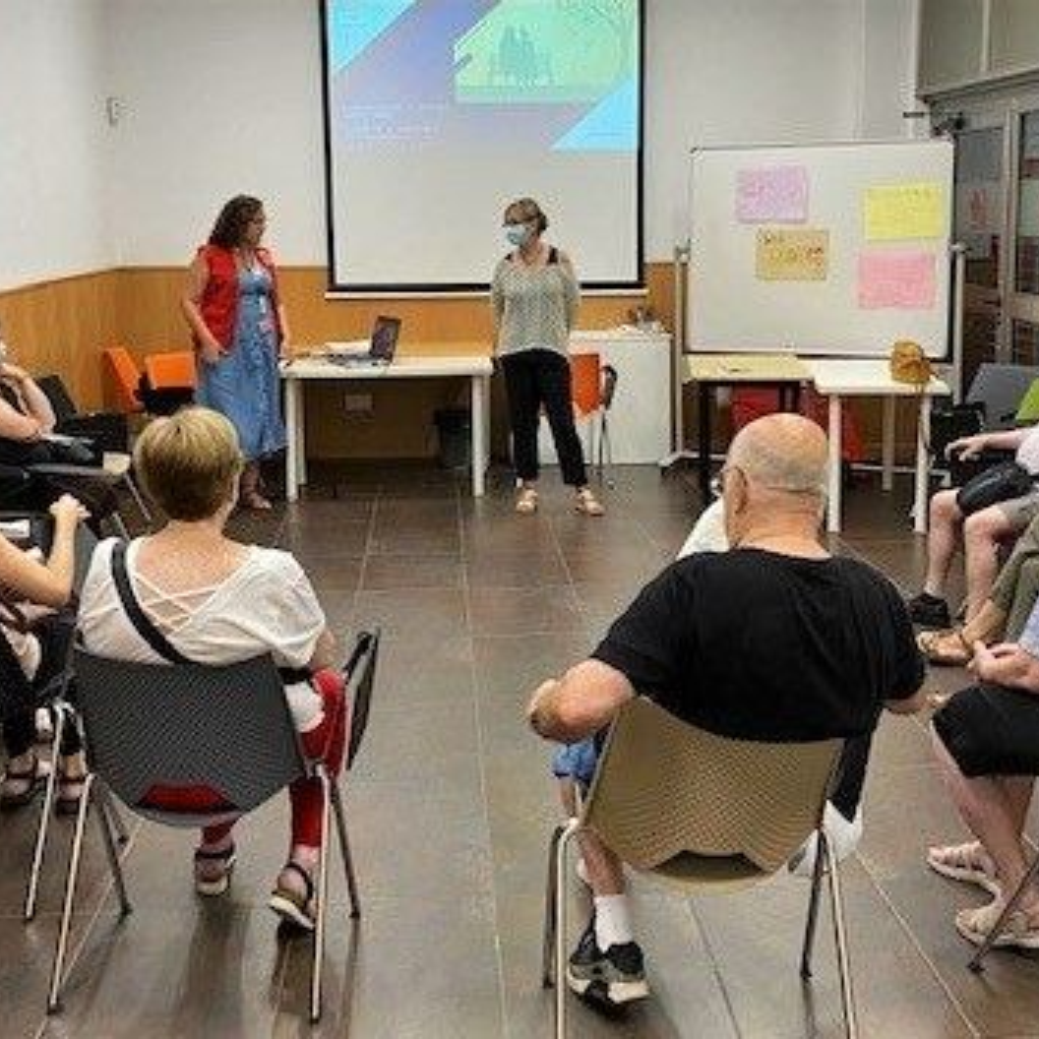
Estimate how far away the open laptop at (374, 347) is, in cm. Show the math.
Edge pixels: (336, 364), (397, 316)
Real span ≈ 41.1 cm
Span in the image = √((397 - 336)² + (364 - 316)²) = 78 px
Focal length ≈ 1570 px
Depth = focal length × real span / span in the image = 1570 × 41.1 / 78 = 827.3 cm
